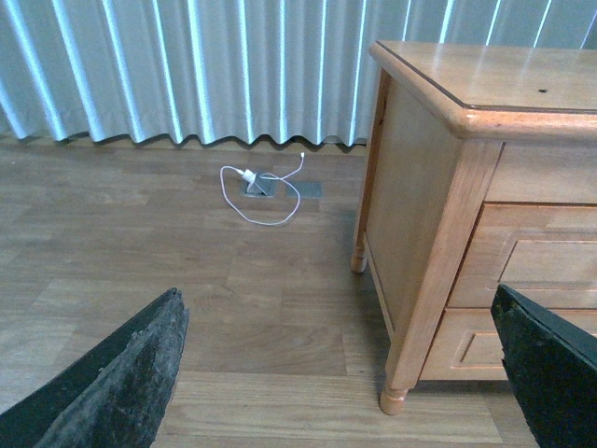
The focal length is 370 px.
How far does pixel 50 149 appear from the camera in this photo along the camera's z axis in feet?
4.814

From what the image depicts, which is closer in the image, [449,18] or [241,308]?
[241,308]

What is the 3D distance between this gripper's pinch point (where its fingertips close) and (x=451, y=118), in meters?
0.275

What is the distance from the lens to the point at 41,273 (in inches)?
34.95

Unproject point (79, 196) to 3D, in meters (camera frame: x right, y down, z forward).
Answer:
(-0.696, -0.104, 1.178)

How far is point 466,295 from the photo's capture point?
0.442m

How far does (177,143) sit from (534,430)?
61.62 inches

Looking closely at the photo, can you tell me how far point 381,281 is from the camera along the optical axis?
2.190 feet

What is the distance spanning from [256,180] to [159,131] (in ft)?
1.630

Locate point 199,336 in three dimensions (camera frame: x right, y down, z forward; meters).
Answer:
(-0.201, 0.217, 0.752)

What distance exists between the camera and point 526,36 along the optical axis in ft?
4.201

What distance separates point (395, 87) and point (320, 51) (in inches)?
33.79

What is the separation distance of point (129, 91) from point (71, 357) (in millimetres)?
1029

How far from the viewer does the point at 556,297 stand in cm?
44.6

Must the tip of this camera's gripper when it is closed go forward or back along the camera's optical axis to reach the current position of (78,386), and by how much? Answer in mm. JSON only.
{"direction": "back", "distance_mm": 36}

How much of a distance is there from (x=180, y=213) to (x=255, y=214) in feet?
0.735

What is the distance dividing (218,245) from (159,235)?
0.175 m

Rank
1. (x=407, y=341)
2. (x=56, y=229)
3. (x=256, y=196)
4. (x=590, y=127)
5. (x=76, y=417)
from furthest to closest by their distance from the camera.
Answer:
(x=256, y=196) → (x=56, y=229) → (x=407, y=341) → (x=590, y=127) → (x=76, y=417)

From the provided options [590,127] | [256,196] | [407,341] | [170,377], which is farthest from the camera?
[256,196]

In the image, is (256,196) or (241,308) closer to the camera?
(241,308)

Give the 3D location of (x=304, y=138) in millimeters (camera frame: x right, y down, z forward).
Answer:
(27, -391, 1607)

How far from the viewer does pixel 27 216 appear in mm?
1078

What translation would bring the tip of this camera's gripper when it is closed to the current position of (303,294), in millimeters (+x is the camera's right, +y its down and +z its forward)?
(3, 129, 761)

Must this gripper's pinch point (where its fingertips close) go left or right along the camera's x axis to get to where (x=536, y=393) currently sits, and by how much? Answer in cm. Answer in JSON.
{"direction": "right", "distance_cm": 4.4}

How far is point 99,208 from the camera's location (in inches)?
44.32

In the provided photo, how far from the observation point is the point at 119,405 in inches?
2.88

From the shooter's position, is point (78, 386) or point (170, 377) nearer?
point (78, 386)
